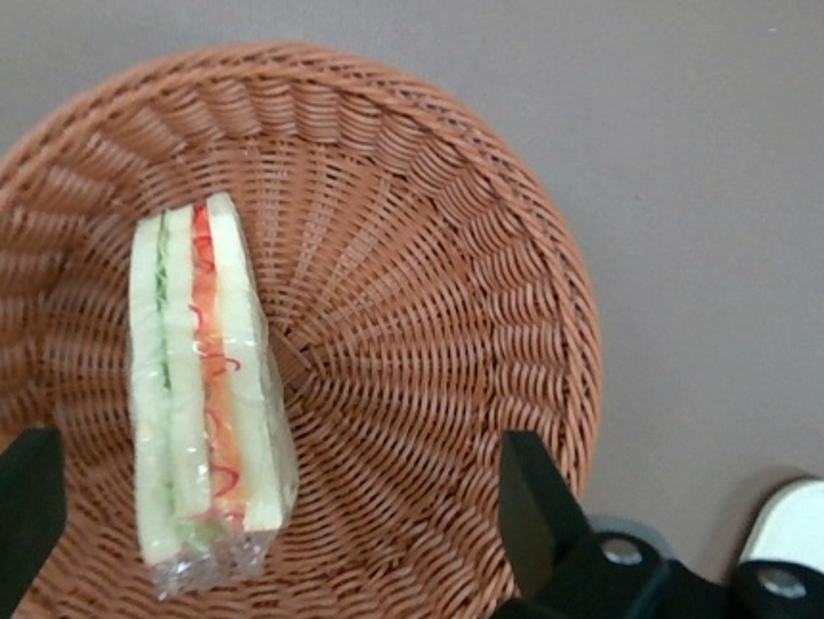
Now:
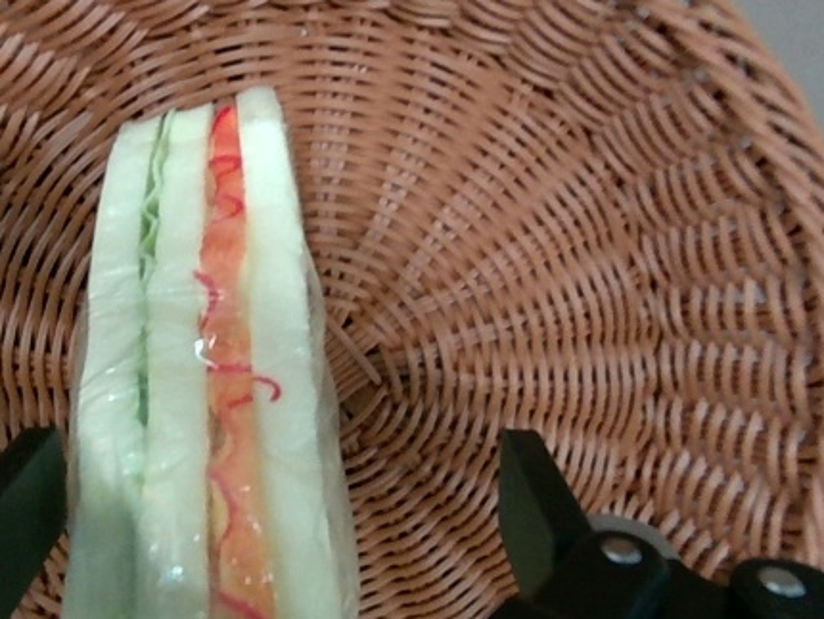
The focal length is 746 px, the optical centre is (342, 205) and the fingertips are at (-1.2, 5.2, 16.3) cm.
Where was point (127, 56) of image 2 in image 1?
[137, 177]
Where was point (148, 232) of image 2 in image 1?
[161, 286]
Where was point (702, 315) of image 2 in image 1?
[509, 309]
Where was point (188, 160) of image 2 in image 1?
[180, 240]
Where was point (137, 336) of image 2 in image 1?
[159, 343]
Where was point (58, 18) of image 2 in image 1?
[97, 162]
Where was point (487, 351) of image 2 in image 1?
[376, 342]
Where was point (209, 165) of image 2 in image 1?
[193, 243]
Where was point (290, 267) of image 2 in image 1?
[240, 300]
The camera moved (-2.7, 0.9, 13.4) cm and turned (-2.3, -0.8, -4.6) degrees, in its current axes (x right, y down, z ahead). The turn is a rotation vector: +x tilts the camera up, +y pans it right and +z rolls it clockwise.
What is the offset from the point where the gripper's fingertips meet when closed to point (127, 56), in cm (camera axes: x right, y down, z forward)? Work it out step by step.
Same point in image 1: (137, 177)
Lens distortion: small
Corrected for the turn = (137, 177) rotated by (2.3, 0.8, 4.6) degrees = (152, 131)
Parallax in y = 131 - 56 = 75 px
Pixels from centre = 131 - 205 = -74 px
Depth = (focal length * move down - pixels from centre * move ahead) / parallax = (746 * 0.9 - (-74) * 13.4) / 75 = (671.4 - (-991.6)) / 75 = 1663 / 75 = 22.2 cm
Right of the camera = (x - centre x) * depth / focal length = (127 - 342) * 22.2 / 746 = -6.4 cm
Down from the camera = (y - centre y) * depth / focal length = (56 - 205) * 22.2 / 746 = -4.4 cm
Offset = (right, down, depth) - fingertips = (-6.4, -4.4, 22.2) - (-1.2, 5.2, 16.3) = (-5.2, -9.6, 5.9) cm
Is that point where the fingertips would close? no
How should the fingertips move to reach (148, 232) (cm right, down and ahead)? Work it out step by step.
Same point in image 1: (161, 286)
Lens distortion: small, but the point shifts too little to triangulate reliably
Depth by eye: about 16.4 cm
Right of the camera = (x - centre x) * depth / focal length = (148 - 342) * 16.4 / 746 = -4.3 cm
Down from the camera = (y - centre y) * depth / focal length = (232 - 205) * 16.4 / 746 = 0.6 cm
Offset = (right, down, depth) - fingertips = (-4.3, 0.6, 16.4) - (-1.2, 5.2, 16.3) = (-3.1, -4.6, 0.1) cm
Is that point where the fingertips would close? no
